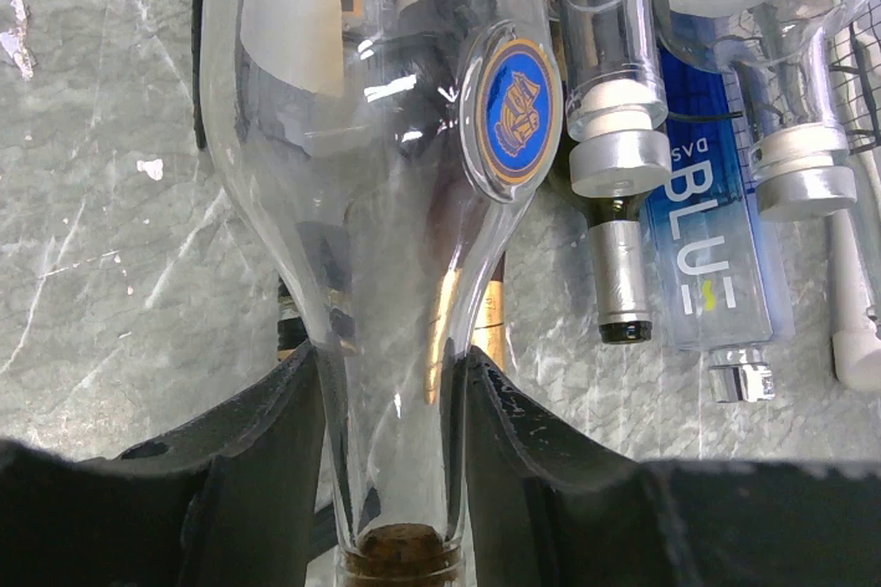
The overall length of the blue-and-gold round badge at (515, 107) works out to 3 cm.
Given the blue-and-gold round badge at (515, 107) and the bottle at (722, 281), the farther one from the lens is the bottle.
